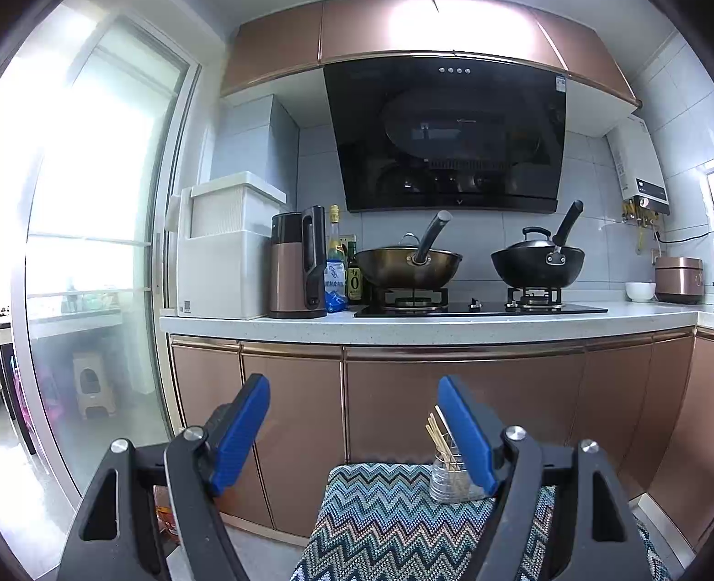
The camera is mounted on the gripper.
How far is the surface at [431, 106] from where the picture was taken? Use a full sentence.
The distance from the camera to the surface at [431, 106] is 73.9 cm.
Let me know the depth of the surface at [538, 336]. Use a full sentence.
The surface at [538, 336] sits 49.3 cm from the camera.
what depth is the surface at [260, 363] at
Use a full sentence.
From where the picture was taken, the surface at [260, 363] is about 61.7 cm away.
In this picture, how far from the camera is the surface at [183, 505]? Use a full sentence.
The picture puts the surface at [183, 505] at a depth of 4.6 cm.
Of the two, the surface at [317, 427] and the surface at [386, 289], which is closest to the camera? Use a full sentence.
Between the surface at [317, 427] and the surface at [386, 289], the one that comes first in depth is the surface at [317, 427].
Find the depth of the surface at [144, 232]. Use a full sentence.
The depth of the surface at [144, 232] is 78.3 cm.
